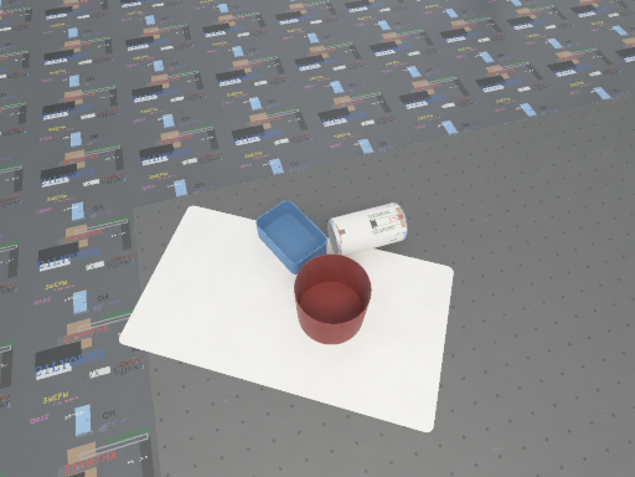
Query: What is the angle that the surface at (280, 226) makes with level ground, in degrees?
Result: about 1°
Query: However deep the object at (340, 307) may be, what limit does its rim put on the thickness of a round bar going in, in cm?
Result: about 10.8 centimeters
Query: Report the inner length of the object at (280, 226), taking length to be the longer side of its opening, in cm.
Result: about 10.9 centimeters
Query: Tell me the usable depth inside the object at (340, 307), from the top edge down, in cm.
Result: about 8.4 centimeters
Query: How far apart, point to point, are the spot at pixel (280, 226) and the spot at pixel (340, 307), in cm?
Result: about 18.5 centimeters
